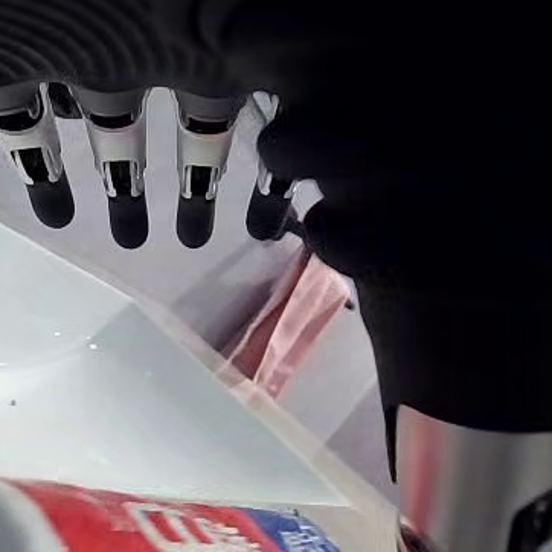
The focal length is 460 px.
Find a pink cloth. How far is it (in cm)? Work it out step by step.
Location: (267, 351)
Edges: (265, 304), (315, 342)
Size in the image = sqrt((315 - 265)**2 + (342 - 304)**2) = 63 px
Real size ~ 12.2 cm
Distance = focal length * real size / size in the image = 460 * 12.2 / 63 = 89.1 cm
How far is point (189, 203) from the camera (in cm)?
19.9
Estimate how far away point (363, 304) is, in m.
0.07
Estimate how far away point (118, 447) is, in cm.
37.3
